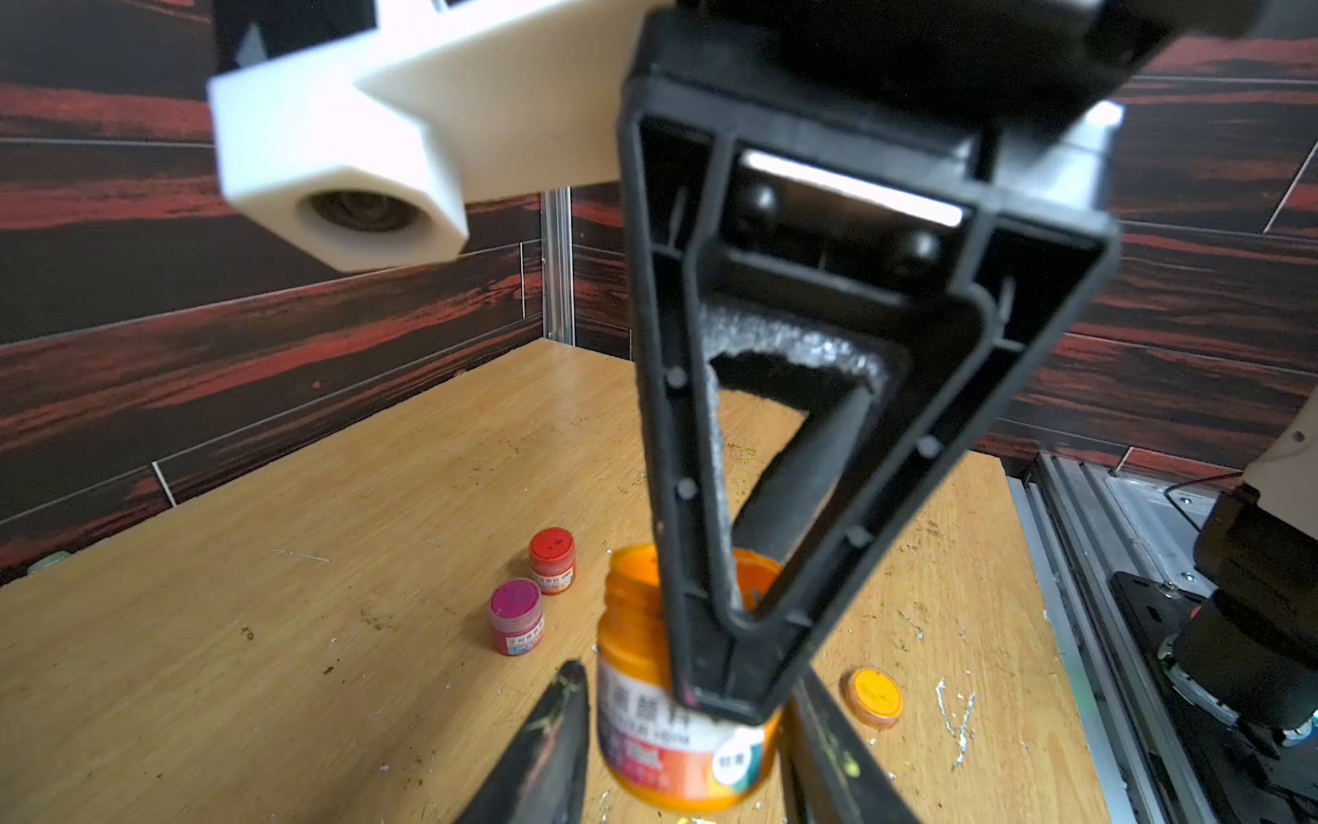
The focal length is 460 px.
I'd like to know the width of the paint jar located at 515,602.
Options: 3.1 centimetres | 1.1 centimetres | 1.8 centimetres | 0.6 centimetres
3.1 centimetres
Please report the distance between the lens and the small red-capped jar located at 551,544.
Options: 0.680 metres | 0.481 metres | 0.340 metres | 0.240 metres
0.340 metres
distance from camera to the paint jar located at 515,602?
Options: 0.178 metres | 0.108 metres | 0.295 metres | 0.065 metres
0.295 metres
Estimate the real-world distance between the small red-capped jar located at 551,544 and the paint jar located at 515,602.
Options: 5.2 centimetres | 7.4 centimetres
5.2 centimetres
